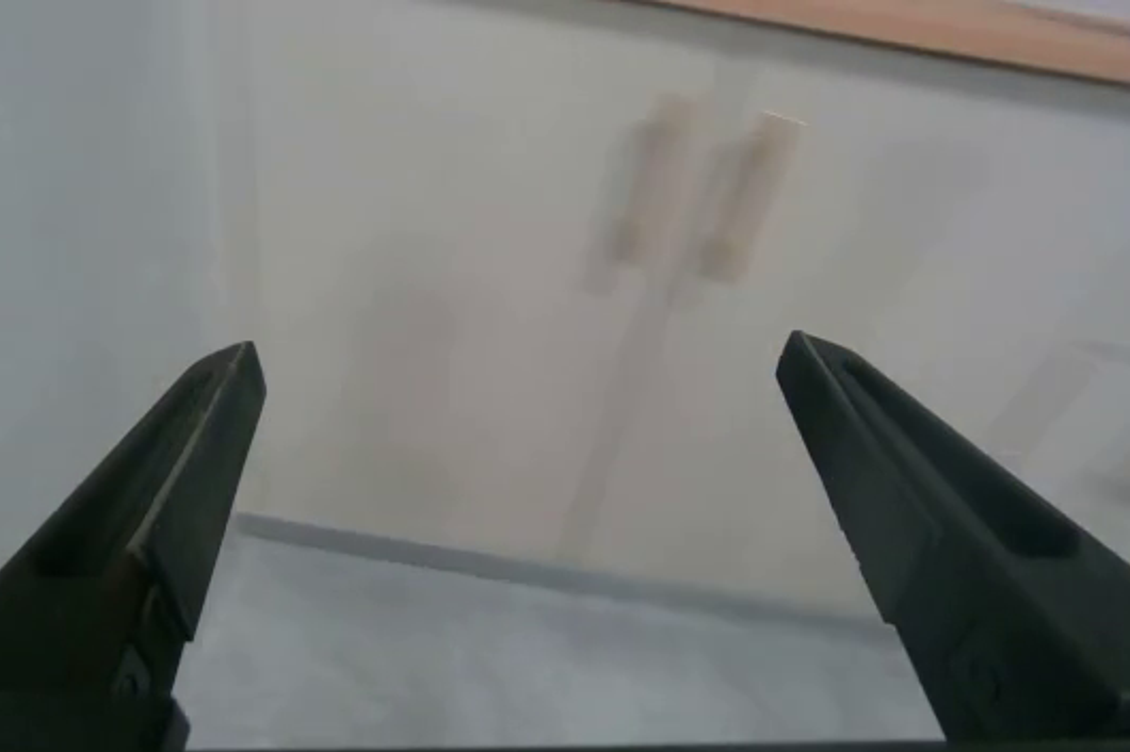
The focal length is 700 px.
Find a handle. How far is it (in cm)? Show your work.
Location: (770, 141)
Opposite edges: (718, 277), (781, 115)
Size in the image = √((781 - 718)² + (277 - 115)²) = 174 px
Real size ≈ 14.0 cm
Depth = focal length · real size / size in the image = 700 · 14.0 / 174 = 56.3 cm
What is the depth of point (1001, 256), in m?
0.591
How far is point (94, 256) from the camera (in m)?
0.477
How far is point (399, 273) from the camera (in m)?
0.638
